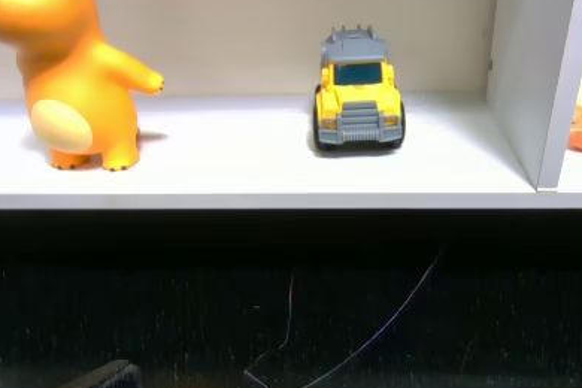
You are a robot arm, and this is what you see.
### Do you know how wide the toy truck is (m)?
0.054 metres

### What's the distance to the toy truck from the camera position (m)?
0.318 metres

